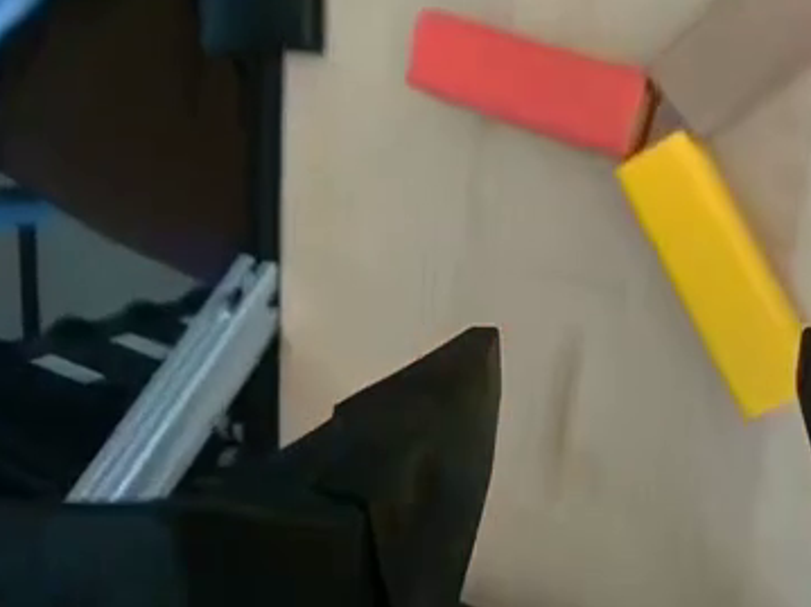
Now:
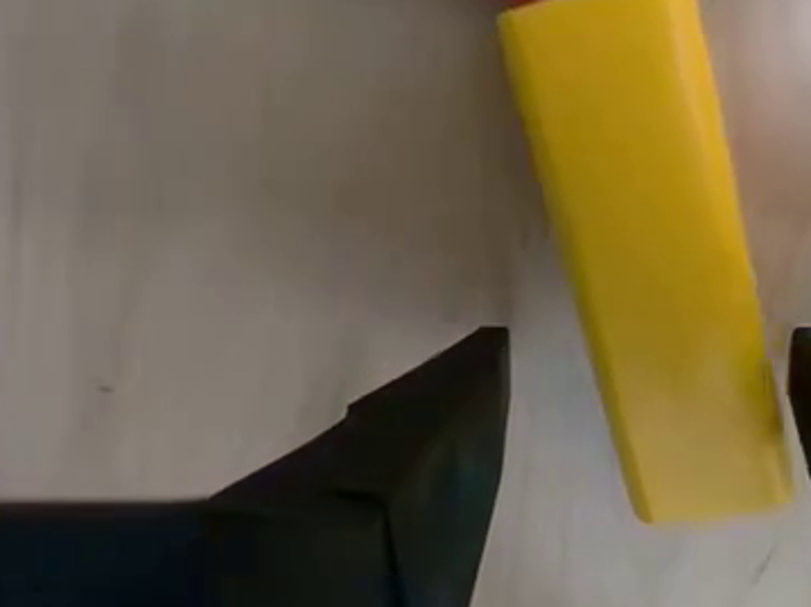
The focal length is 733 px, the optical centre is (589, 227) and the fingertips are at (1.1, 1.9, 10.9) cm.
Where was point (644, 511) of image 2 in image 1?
[741, 407]
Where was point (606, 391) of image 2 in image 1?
[713, 360]
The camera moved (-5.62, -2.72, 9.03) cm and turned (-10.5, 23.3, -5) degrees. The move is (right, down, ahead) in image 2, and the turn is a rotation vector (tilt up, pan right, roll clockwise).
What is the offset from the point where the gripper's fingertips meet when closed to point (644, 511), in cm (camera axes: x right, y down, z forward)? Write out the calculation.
Same point in image 1: (741, 407)
Lens distortion: small
With the camera's turn undone = (741, 407) rotated by (10.5, -23.3, 5) degrees = (428, 267)
Parallax in y = 267 − 511 = -244 px
Pixels from centre = 267 − 227 = 40 px
Depth = (focal length × move down − pixels from centre × move ahead) / parallax = (733 × (-2.72) − 40 × 9.03) / (-244) = (-1993.76 − 361.2) / (-244) = -2354.96 / (-244) = 9.7 cm
Right of the camera = (x − centre x) × depth / focal length = (644 − 589) × 9.7 / 733 = 0.7 cm
Down from the camera = (y − centre y) × depth / focal length = (511 − 227) × 9.7 / 733 = 3.8 cm
From the fingertips = (right, down, depth) − fingertips = (0.7, 3.8, 9.7) − (1.1, 1.9, 10.9) = (-0.4, 1.9, -1.2) cm
Would the fingertips close on that exact spot? maybe
